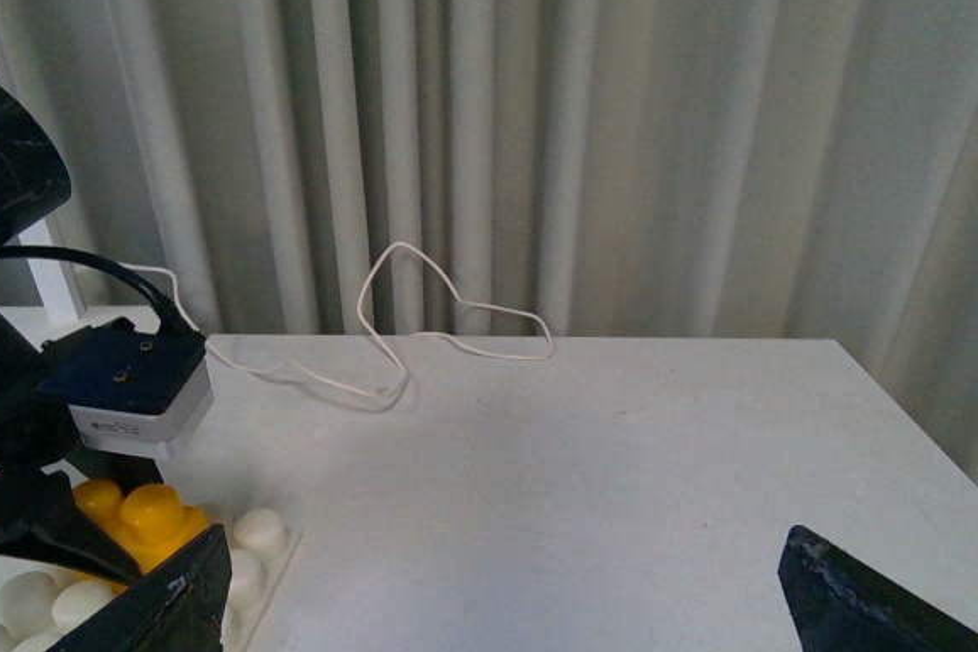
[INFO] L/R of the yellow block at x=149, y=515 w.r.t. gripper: left
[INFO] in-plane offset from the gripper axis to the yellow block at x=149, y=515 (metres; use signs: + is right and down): (-0.136, 0.128)
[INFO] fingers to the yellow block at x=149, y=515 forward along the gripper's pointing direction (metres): 0.155
